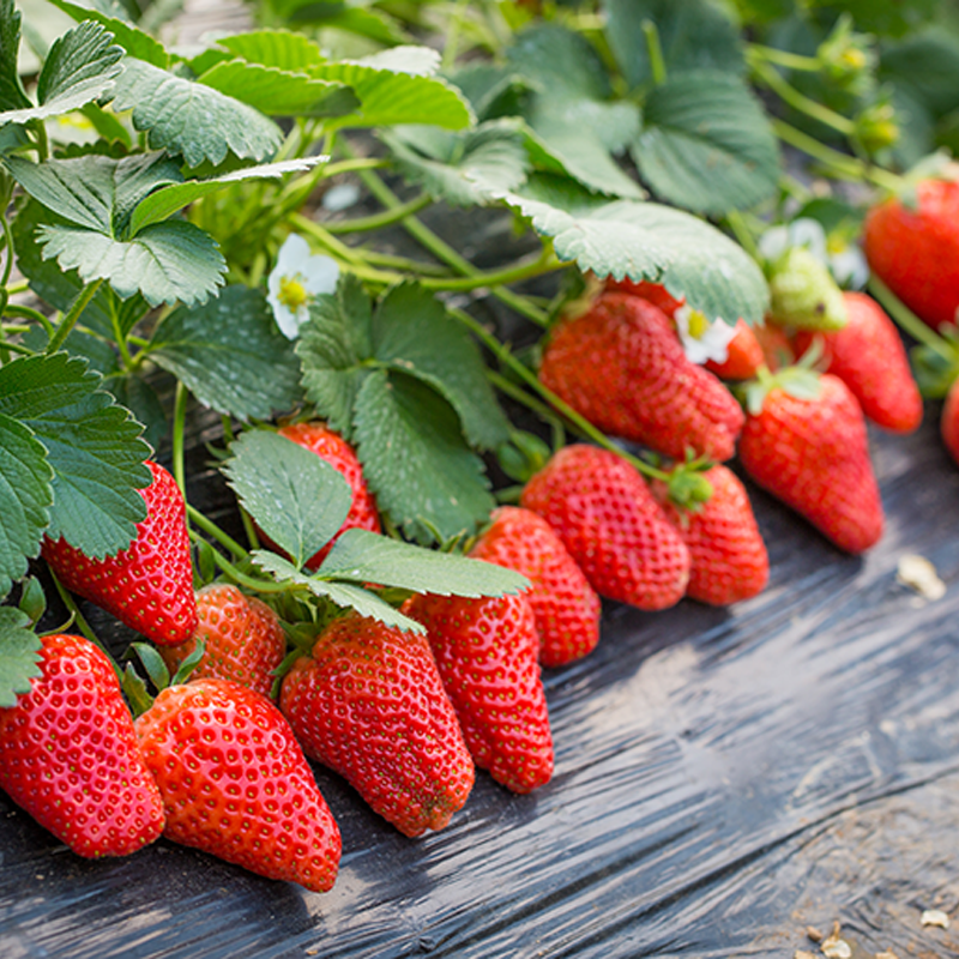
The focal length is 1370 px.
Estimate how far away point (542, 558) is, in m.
0.334
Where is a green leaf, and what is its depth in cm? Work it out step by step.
Location: (647, 248)
Opposite edges: (506, 195), (767, 296)
Apparent size = sqrt((767 - 506)^2 + (296 - 195)^2) = 280 px
Actual size ≈ 6.6 cm
Distance from the camera = focal length * actual size / apparent size = 1370 * 6.6 / 280 = 32.3 cm
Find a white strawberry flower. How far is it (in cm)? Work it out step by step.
Location: (299, 283)
Opposite edges: (283, 335), (308, 245)
Apparent size = sqrt((308 - 283)^2 + (335 - 245)^2) = 93 px
Actual size ≈ 2.3 cm
Distance from the camera = focal length * actual size / apparent size = 1370 * 2.3 / 93 = 33.9 cm
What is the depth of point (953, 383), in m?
0.454
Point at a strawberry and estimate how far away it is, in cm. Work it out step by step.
Location: (380, 722)
Opposite edges: (323, 633), (447, 822)
Apparent size = sqrt((447 - 323)^2 + (822 - 633)^2) = 226 px
Actual size ≈ 4.9 cm
Distance from the camera = focal length * actual size / apparent size = 1370 * 4.9 / 226 = 29.7 cm
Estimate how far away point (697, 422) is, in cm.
36.5
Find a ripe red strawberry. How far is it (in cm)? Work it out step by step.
Location: (239, 783)
Opposite edges: (162, 692), (330, 886)
Apparent size = sqrt((330 - 162)^2 + (886 - 692)^2) = 257 px
Actual size ≈ 5.2 cm
Distance from the camera = focal length * actual size / apparent size = 1370 * 5.2 / 257 = 27.7 cm
